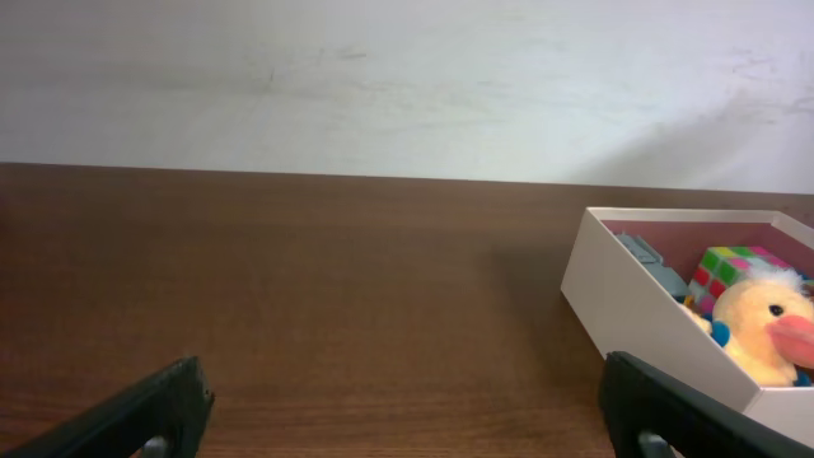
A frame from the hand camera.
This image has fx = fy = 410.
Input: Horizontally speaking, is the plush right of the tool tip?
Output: Yes.
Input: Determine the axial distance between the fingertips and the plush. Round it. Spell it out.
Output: Thirteen centimetres.
